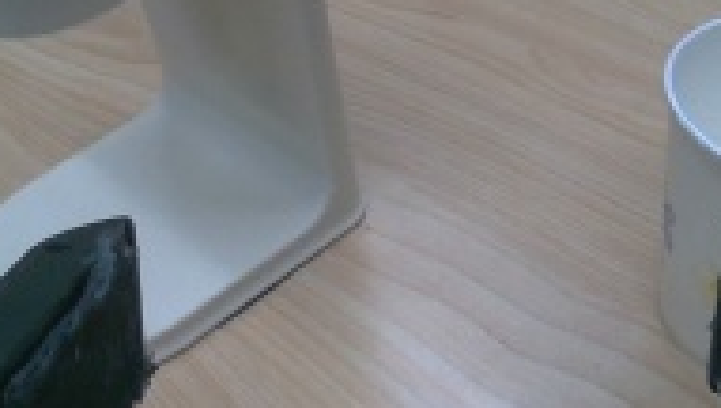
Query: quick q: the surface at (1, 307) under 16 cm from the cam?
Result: yes
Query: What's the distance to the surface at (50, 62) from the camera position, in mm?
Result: 383 mm
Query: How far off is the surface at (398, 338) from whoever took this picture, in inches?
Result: 9.7 in
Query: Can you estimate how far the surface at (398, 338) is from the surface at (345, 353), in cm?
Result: 1.6 cm
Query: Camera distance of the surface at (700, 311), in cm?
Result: 21.5 cm
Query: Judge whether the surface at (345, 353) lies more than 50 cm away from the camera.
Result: no
